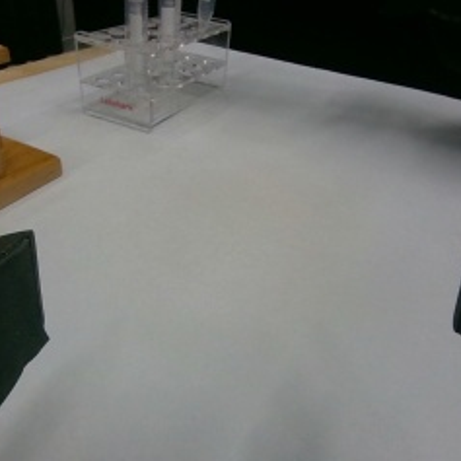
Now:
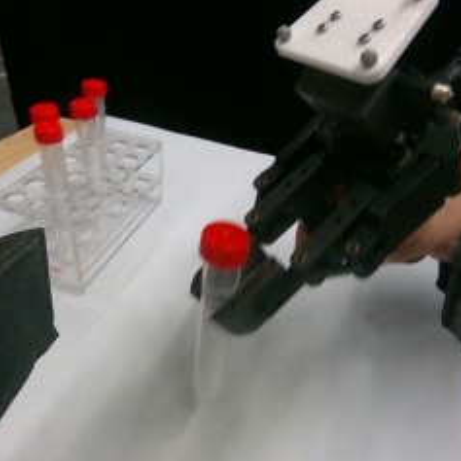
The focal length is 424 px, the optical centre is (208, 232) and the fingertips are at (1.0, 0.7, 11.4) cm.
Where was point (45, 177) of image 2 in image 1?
[126, 22]
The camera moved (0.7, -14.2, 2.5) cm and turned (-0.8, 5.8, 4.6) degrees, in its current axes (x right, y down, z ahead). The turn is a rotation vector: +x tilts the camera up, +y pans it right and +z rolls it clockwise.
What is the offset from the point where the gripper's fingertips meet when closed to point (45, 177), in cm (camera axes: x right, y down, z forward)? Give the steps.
Match in image 1: (126, 22)
Lens distortion: small
Without the rotation = (126, 22) rotated by (0.8, -5.8, -4.6) degrees = (62, 18)
Shift in y = 18 - 177 = -159 px
Pixels from centre = 18 - 232 = -214 px
Depth = (focal length · move down - pixels from centre · move ahead) / shift = (424 · (-14.2) - (-214) · 2.5) / (-159) = (-6020.8 - (-535)) / (-159) = -5485.8 / (-159) = 34.5 cm
Right of the camera = (x - centre x) · depth / focal length = (45 - 208) · 34.5 / 424 = -13.3 cm
Down from the camera = (y - centre y) · depth / focal length = (177 - 232) · 34.5 / 424 = -4.5 cm
Offset = (right, down, depth) - fingertips = (-13.3, -4.5, 34.5) - (1.0, 0.7, 11.4) = (-14.3, -5.2, 23.1) cm
Between the fingers? no
